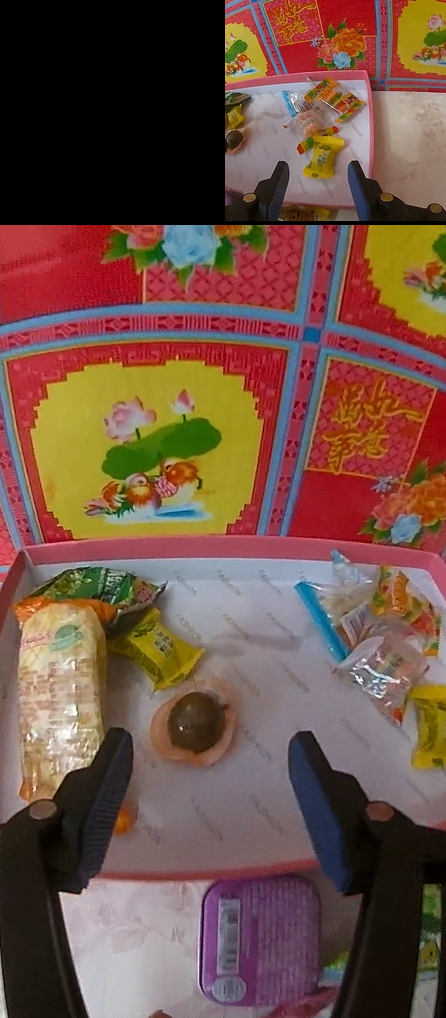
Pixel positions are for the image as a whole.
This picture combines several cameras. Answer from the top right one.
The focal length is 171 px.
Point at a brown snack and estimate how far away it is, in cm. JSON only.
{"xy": [235, 141], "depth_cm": 20.7}
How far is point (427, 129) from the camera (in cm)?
17.3
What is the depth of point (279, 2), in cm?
16.1
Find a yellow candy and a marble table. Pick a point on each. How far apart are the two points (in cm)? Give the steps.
Yellow candy: pixel (323, 158), depth ≈ 16.1 cm
Marble table: pixel (430, 157), depth ≈ 15.1 cm
Difference in the image plane ≈ 11.4 cm
Depth difference = 16.1 - 15.1 = 1.0 cm
Total distance = √(difference in the image plane² + depth difference²) = √(11.4² + 1.0²) = 11.4 cm
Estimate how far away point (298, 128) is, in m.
0.19
